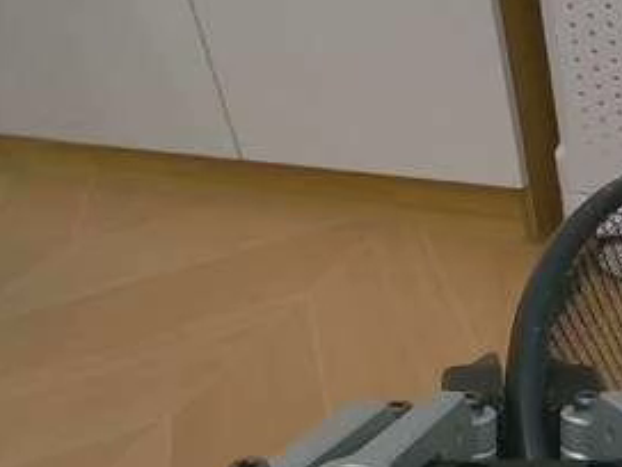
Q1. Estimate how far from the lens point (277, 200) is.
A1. ~120 centimeters

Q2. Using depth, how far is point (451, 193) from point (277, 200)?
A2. ~26 centimeters

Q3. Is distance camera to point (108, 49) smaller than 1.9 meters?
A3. Yes

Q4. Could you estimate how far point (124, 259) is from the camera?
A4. ~116 centimeters

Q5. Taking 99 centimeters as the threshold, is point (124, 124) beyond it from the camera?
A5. Yes

